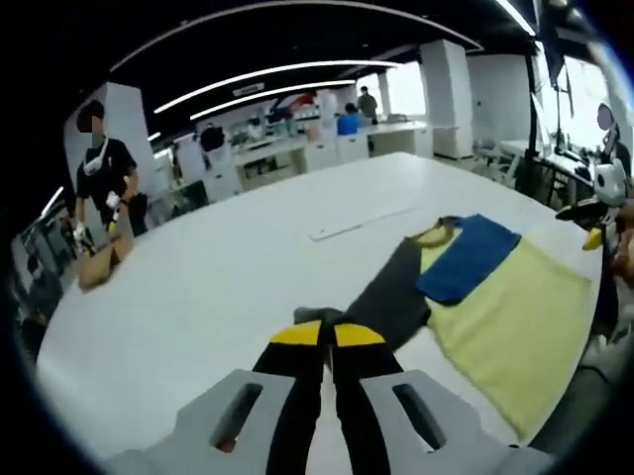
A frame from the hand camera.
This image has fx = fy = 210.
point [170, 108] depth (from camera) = 3401 mm
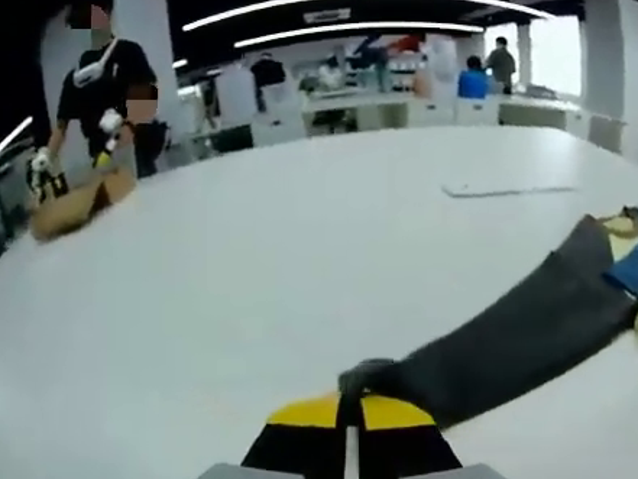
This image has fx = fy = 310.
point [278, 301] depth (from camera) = 286 mm
